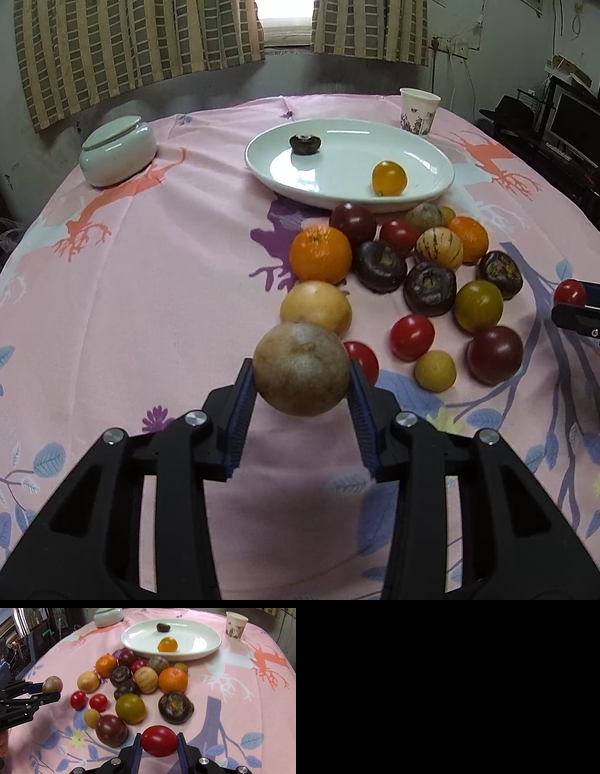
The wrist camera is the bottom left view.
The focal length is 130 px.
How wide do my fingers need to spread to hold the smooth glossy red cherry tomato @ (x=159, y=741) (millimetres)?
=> Approximately 31 millimetres
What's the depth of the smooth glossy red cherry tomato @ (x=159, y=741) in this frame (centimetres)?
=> Approximately 10.2 centimetres
